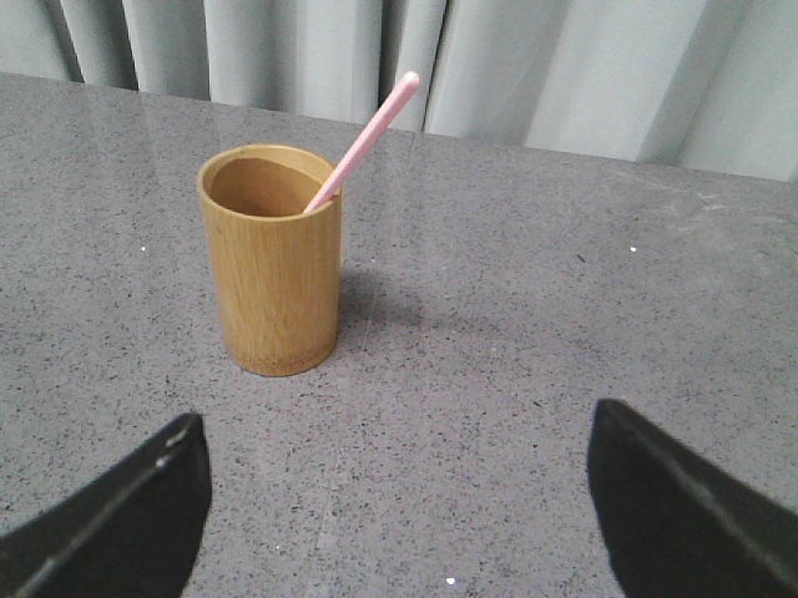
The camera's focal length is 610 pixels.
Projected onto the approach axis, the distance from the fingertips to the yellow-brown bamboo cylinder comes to 22.0 cm.
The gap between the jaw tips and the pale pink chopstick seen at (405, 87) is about 19.8 cm.
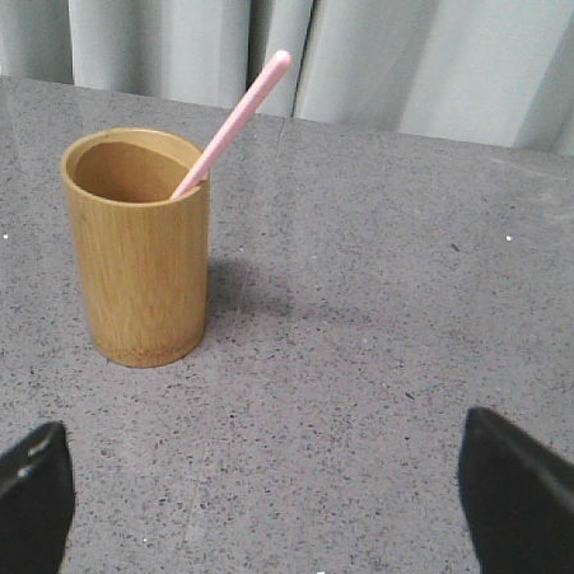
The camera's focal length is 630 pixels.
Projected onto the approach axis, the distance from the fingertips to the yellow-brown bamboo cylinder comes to 22.1 cm.
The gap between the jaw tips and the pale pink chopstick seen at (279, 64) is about 19.9 cm.
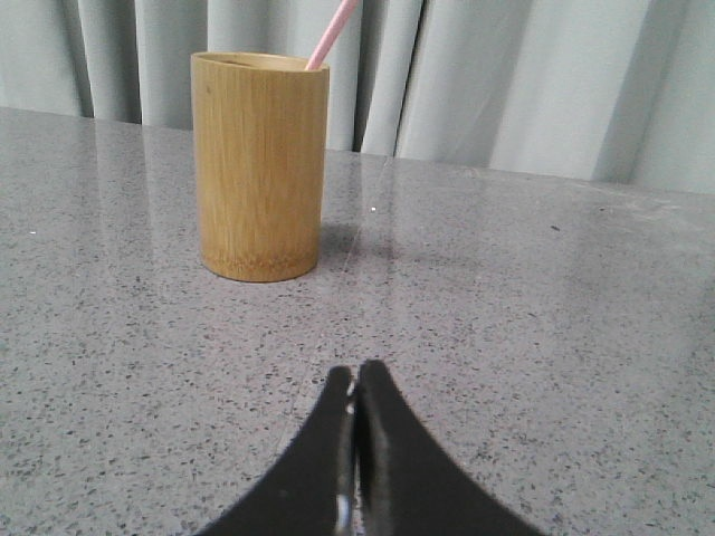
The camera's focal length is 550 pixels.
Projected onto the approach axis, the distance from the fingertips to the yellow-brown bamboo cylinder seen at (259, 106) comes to 20.7 cm.
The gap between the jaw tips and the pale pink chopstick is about 23.9 cm.
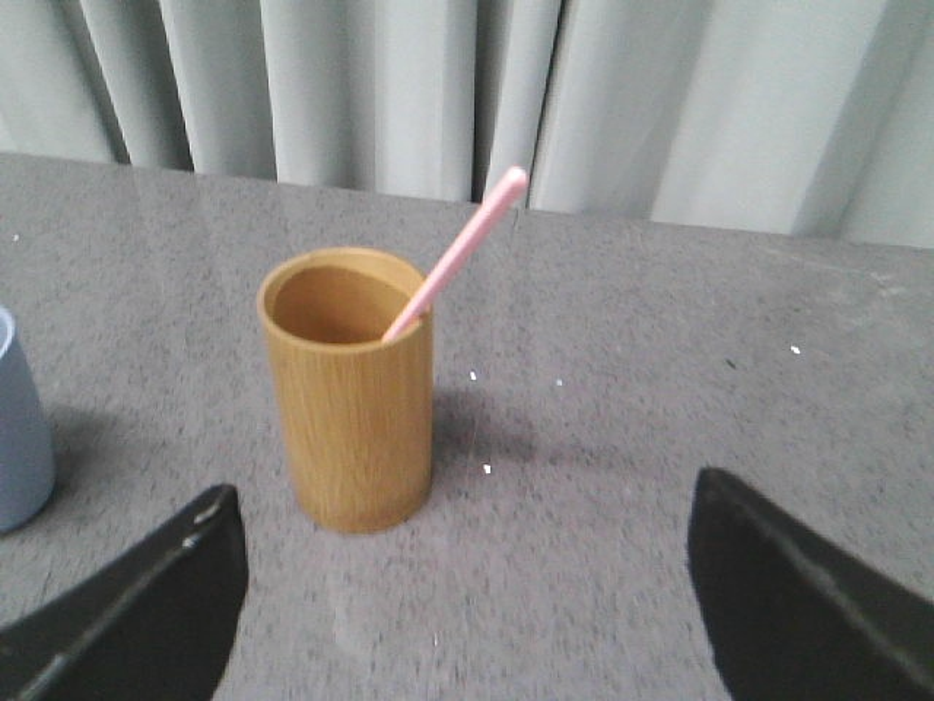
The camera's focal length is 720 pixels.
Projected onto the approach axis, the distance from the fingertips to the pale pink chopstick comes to 16.0 cm.
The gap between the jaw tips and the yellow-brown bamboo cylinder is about 20.4 cm.
